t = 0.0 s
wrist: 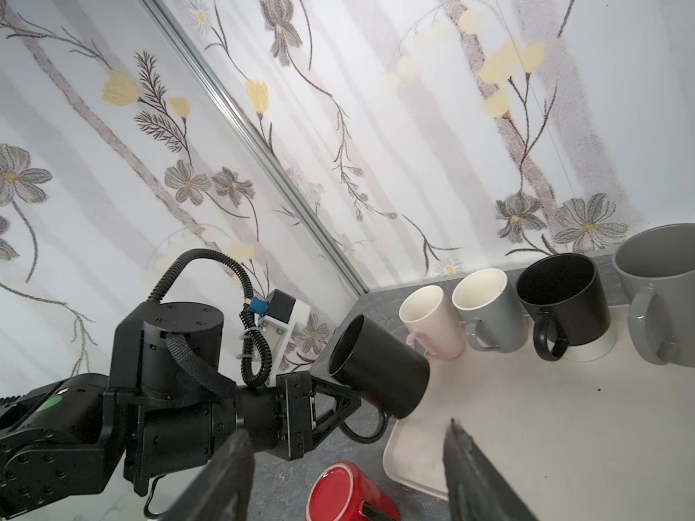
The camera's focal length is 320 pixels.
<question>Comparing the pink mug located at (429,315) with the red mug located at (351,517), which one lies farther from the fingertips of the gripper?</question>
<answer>The pink mug</answer>
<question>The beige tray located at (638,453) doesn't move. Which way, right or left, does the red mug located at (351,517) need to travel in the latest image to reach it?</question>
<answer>Right</answer>
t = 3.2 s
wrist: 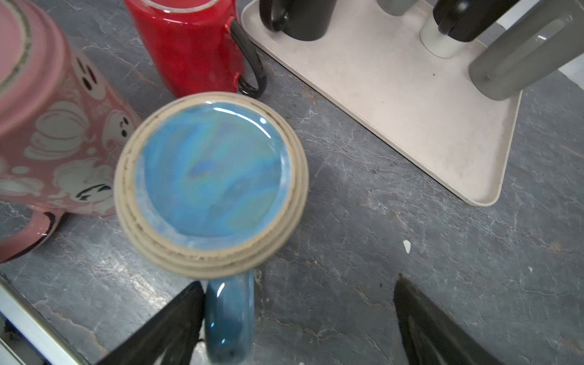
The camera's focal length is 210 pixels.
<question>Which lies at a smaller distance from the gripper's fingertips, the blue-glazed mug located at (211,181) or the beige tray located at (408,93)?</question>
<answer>The blue-glazed mug</answer>
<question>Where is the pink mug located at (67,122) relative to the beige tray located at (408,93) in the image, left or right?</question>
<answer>Left</answer>
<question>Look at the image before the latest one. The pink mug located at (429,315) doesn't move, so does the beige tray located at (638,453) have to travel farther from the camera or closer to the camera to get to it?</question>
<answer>Farther</answer>
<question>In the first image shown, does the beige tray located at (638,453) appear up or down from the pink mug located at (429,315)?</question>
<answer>Down</answer>
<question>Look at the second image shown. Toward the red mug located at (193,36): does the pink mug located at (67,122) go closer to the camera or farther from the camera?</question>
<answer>Farther</answer>
